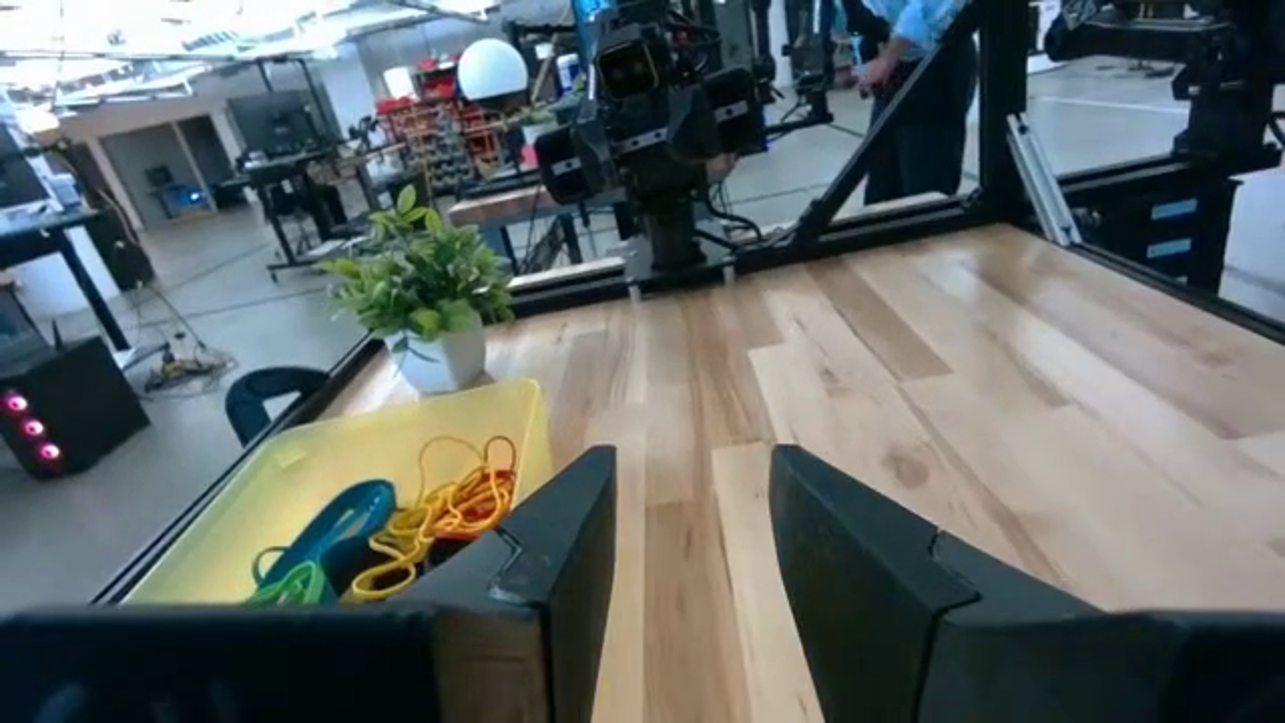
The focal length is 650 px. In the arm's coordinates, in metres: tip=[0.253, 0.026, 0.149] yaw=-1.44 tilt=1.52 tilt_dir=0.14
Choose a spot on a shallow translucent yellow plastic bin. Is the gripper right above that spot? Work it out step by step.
Shallow translucent yellow plastic bin: pixel (336, 452)
Spot straight below the gripper: below the image
Error right in the image ≈ -0.252 m
Error up in the image ≈ 0.287 m
Image right, in the arm's axes = (cos(yaw), sin(yaw)) = (cos(-1.44), sin(-1.44)) = (0.130, -0.991)
Image up, in the arm's axes = (-sin(yaw), cos(yaw)) = (0.991, 0.130)
Move = error right × image right + error up × image up = -0.252 × (0.130, -0.991) + 0.287 × (0.991, 0.130) = (0.252, 0.287) m
New position = tip + move = (0.253, 0.026) + (0.252, 0.287) = (0.505, 0.313) m
Length of the move = √(0.252² + 0.287²) = 0.382 m
Lined up (within 0.02 m)? 0.382 ≥ 0.02, so no
